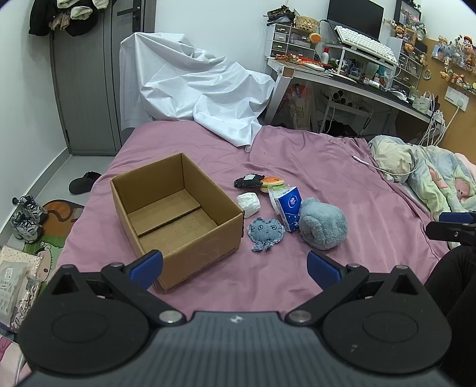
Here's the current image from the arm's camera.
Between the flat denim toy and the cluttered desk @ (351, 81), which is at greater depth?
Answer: The cluttered desk
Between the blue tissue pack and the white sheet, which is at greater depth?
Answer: The white sheet
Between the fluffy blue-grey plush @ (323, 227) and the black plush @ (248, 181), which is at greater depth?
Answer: The black plush
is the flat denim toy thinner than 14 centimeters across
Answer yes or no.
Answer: Yes
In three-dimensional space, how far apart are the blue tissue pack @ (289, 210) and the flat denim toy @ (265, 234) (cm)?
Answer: Roughly 6.4 centimeters
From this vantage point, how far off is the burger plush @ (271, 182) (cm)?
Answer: Roughly 46.7 centimeters
